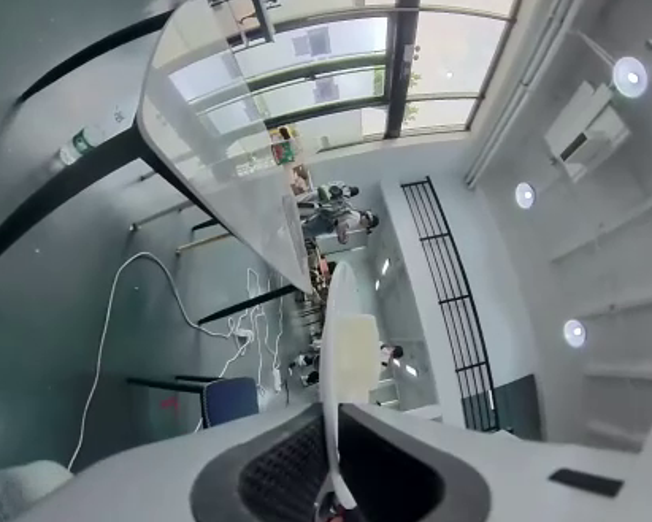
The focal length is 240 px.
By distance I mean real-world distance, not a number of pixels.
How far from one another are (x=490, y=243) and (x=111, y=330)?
22.036 ft

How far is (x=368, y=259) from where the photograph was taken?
7.950 meters

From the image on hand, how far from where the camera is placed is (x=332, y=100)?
3.982m

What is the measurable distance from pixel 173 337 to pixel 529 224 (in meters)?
7.301

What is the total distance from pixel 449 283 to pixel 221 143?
218.07 inches

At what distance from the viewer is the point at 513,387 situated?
4.244 metres

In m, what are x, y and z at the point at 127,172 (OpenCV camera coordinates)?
(-0.998, -0.471, 0.993)

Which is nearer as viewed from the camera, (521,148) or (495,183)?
(521,148)

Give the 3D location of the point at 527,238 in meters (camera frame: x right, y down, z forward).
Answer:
(5.111, -0.672, 5.052)

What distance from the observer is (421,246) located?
17.314 ft

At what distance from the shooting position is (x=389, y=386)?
22.230 ft

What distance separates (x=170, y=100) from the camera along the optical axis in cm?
30.4

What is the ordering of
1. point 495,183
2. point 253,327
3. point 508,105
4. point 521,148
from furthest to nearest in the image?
point 495,183 > point 521,148 > point 508,105 > point 253,327

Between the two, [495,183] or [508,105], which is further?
[495,183]

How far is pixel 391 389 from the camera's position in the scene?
6.816m

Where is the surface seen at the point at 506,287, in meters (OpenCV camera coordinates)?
(4.316, 0.568, 4.886)

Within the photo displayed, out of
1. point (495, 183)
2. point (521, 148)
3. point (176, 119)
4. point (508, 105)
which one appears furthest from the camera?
point (495, 183)

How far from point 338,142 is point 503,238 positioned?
15.161 feet

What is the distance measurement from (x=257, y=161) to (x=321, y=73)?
3913 millimetres

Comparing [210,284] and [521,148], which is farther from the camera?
[521,148]

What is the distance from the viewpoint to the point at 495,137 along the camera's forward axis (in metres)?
4.241

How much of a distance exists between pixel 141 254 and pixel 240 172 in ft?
2.706

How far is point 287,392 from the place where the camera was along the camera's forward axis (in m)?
2.645
